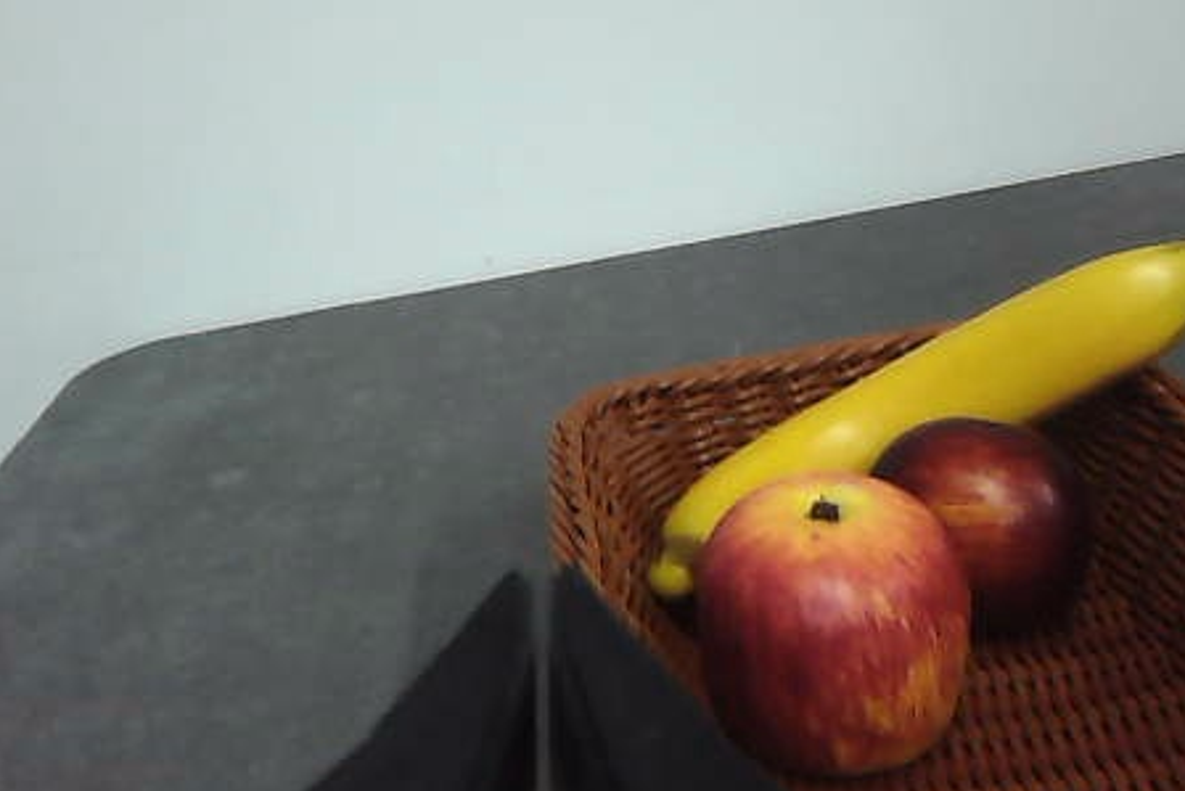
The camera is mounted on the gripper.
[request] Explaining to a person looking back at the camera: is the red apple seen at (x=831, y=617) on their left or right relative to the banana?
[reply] Right.
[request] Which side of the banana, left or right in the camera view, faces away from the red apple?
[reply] Right.
